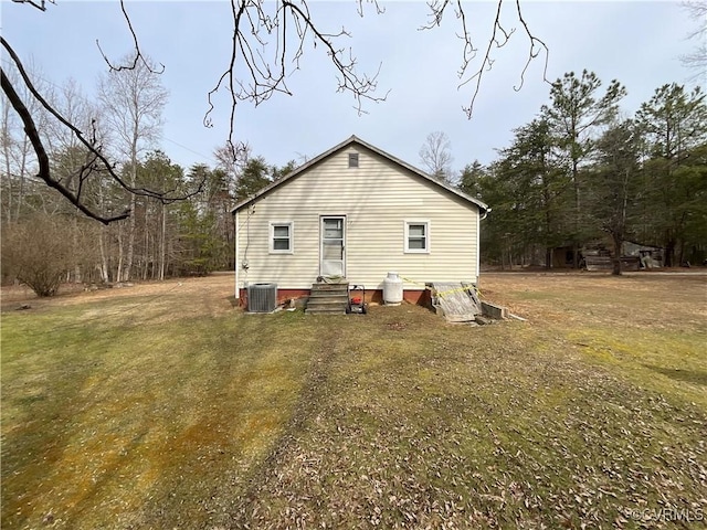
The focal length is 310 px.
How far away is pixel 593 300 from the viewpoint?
10734mm

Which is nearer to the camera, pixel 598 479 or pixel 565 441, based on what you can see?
pixel 598 479

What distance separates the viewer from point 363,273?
10414mm

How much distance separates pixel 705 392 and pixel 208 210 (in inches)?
1225

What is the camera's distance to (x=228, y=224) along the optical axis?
3222cm

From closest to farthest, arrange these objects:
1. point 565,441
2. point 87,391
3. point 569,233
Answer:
point 565,441
point 87,391
point 569,233

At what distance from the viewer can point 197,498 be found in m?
2.44

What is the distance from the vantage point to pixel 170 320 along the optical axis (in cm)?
873

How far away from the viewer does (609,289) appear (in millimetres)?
13734

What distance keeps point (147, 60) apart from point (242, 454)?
3.31 metres

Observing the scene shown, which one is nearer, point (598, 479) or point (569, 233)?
point (598, 479)

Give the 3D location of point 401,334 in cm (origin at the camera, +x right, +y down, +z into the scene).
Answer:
(106, 152, 677)

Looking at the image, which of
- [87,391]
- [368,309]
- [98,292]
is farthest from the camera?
[98,292]

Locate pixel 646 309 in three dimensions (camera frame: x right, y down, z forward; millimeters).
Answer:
(8649, 1319, 9047)

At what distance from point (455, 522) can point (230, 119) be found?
3044mm

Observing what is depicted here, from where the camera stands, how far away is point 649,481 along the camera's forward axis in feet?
8.11

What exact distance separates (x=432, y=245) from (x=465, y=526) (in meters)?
8.61

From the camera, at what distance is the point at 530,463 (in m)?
2.72

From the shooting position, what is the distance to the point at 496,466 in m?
2.69

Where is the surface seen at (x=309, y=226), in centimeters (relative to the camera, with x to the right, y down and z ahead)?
(-148, -129, 1042)

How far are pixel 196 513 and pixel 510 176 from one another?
32735 mm

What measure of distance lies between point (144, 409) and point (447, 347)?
485 centimetres

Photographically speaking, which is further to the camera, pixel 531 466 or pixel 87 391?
pixel 87 391
